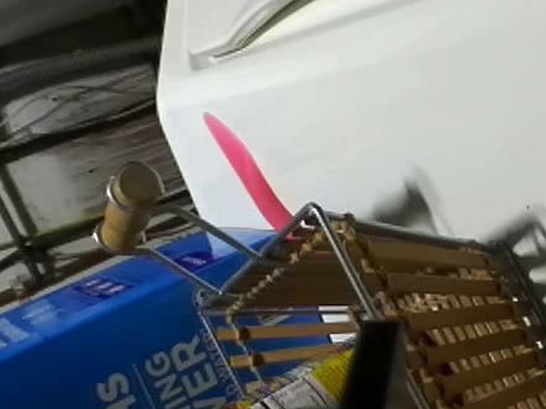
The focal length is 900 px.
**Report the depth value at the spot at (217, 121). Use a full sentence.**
Along the camera's viewing axis, the spot at (217, 121) is 0.76 m out.

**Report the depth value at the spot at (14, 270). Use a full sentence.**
Along the camera's viewing axis, the spot at (14, 270) is 2.15 m out.

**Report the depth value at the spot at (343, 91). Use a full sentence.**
Along the camera's viewing axis, the spot at (343, 91) is 0.55 m out.

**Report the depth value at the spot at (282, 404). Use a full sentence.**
Along the camera's viewing axis, the spot at (282, 404) is 0.52 m out.

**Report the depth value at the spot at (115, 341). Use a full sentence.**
Along the camera's viewing axis, the spot at (115, 341) is 0.66 m out.

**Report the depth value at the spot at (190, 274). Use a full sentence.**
Along the camera's viewing axis, the spot at (190, 274) is 0.66 m out.

